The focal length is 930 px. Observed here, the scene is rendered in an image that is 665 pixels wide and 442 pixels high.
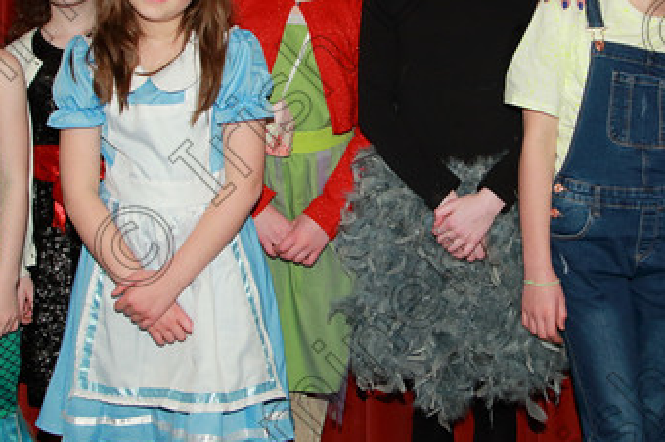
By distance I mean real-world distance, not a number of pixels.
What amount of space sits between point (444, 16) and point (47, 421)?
1288 mm

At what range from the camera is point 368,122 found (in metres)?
2.19

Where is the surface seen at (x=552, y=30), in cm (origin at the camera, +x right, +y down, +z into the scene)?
(48, -42, 197)

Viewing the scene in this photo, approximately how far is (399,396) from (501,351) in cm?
64

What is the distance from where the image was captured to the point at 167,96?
2004 mm

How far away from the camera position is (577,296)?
2.04m

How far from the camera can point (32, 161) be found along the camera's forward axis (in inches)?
94.2

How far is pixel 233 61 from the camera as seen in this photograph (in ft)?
6.64

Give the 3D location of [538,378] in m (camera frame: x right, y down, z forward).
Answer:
(0.49, 0.37, 2.19)

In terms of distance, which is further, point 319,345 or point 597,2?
point 319,345

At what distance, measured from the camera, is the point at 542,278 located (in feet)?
6.67

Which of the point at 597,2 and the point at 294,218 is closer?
the point at 597,2

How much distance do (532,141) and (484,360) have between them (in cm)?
54

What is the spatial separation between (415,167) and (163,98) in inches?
22.9

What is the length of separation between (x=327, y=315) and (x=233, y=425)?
1.38 ft

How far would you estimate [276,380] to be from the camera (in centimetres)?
209

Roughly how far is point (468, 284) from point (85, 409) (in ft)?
2.88

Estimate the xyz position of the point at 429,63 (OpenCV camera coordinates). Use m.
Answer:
(0.23, -0.37, 2.17)

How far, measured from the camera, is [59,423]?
85.2 inches

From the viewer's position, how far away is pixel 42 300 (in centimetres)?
251

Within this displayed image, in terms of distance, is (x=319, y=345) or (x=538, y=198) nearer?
(x=538, y=198)
